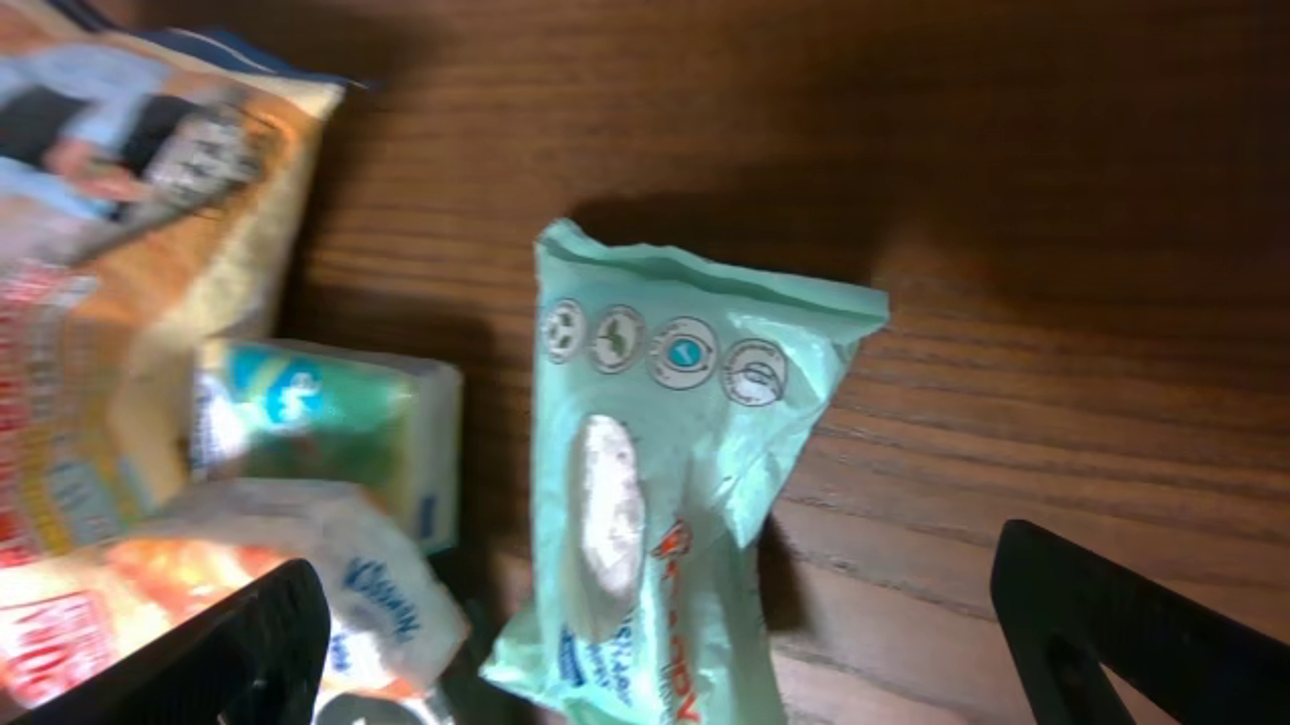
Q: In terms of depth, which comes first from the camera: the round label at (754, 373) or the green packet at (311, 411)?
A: the round label
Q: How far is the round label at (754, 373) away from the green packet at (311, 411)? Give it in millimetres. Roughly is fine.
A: around 117 mm
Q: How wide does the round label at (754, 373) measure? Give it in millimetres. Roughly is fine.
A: around 12 mm
